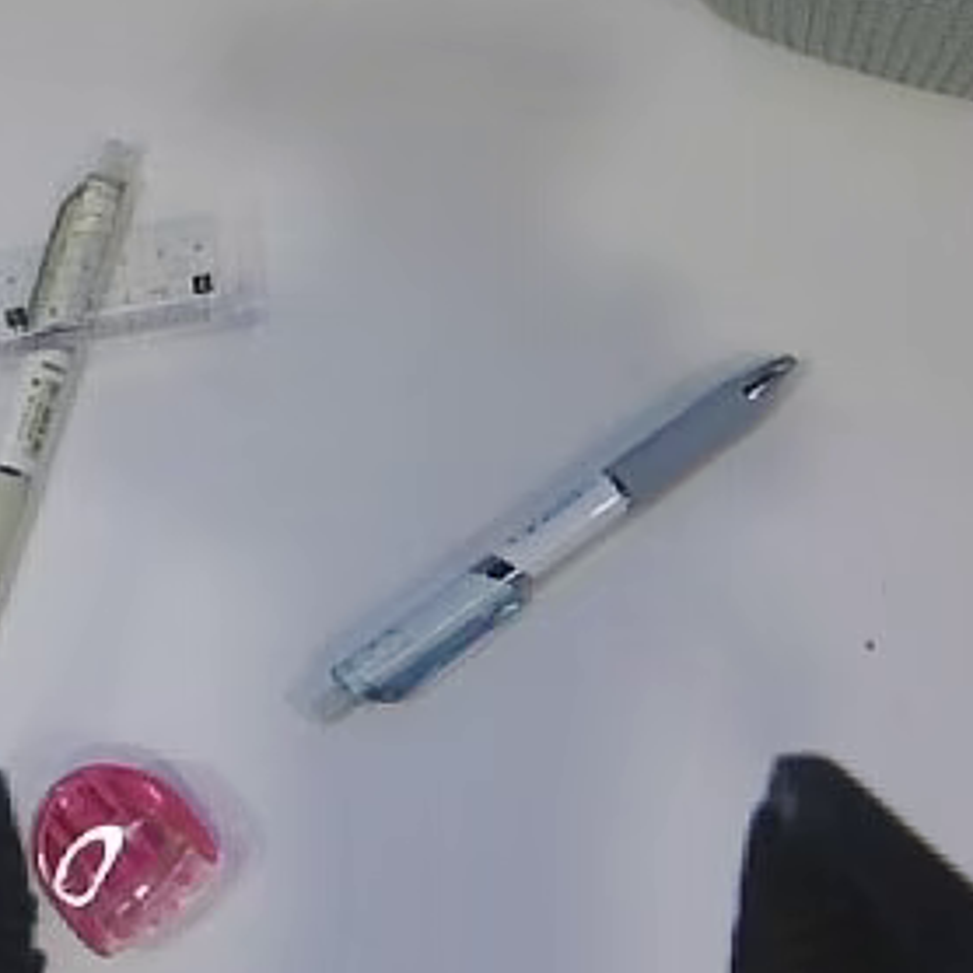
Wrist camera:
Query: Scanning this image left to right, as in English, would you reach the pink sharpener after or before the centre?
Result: Before.
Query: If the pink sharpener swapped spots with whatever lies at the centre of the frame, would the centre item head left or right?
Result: Left.
